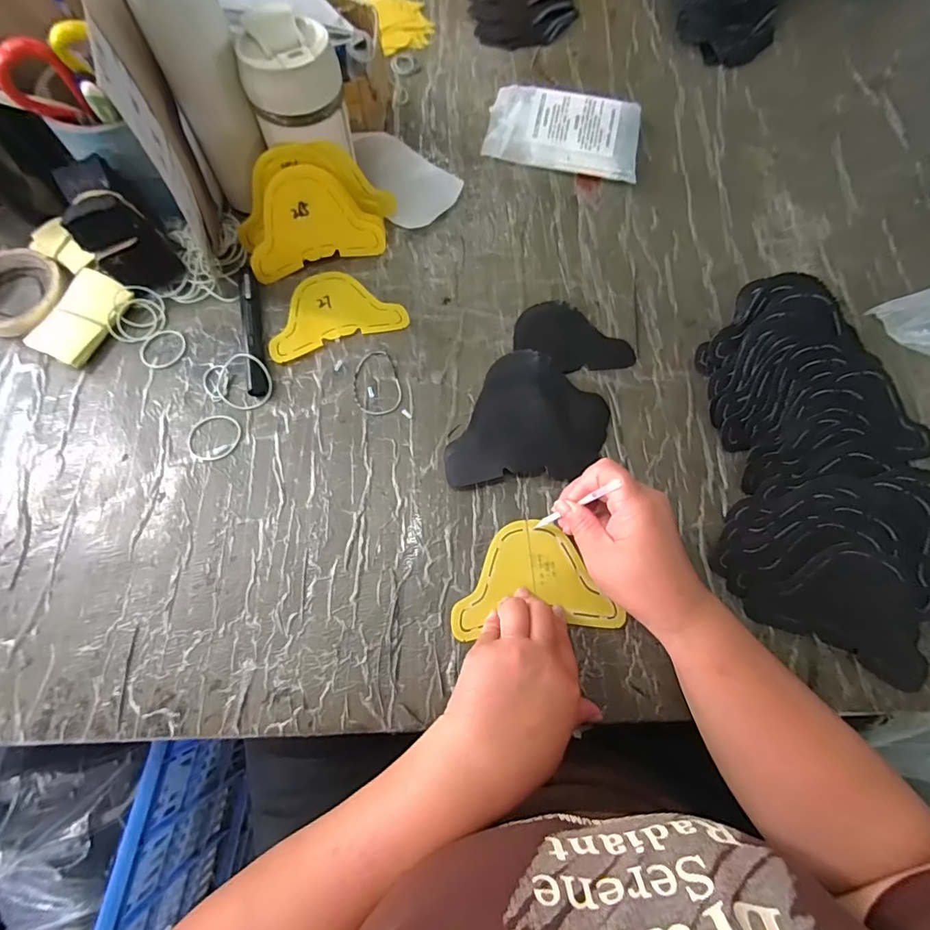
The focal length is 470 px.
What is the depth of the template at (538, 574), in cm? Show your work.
Opposite edges: (450, 614), (626, 614)
True size ≈ 14.8 cm
Size in pixels = 626 - 450 = 176 px
Depth = focal length * true size / size in pixels = 470 * 14.8 / 176 = 39.5 cm
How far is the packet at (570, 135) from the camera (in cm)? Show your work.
Opposite edges: (488, 119), (638, 145)
True size ≈ 17.9 cm
Size in pixels = sqrt((638 - 488)^2 + (145 - 119)^2) = 152 px
Depth = focal length * true size / size in pixels = 470 * 17.9 / 152 = 55.3 cm
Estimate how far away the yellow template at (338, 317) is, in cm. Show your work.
Opposite edges: (269, 354), (408, 313)
True size ≈ 14.9 cm
Size in pixels = sqrt((408 - 269)^2 + (354 - 313)^2) = 145 px
Depth = focal length * true size / size in pixels = 470 * 14.9 / 145 = 48.3 cm
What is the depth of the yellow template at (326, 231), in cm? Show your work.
Opposite edges: (250, 252), (385, 252)
True size ≈ 13.5 cm
Size in pixels = 385 - 250 = 135 px
Depth = focal length * true size / size in pixels = 470 * 13.5 / 135 = 47.0 cm
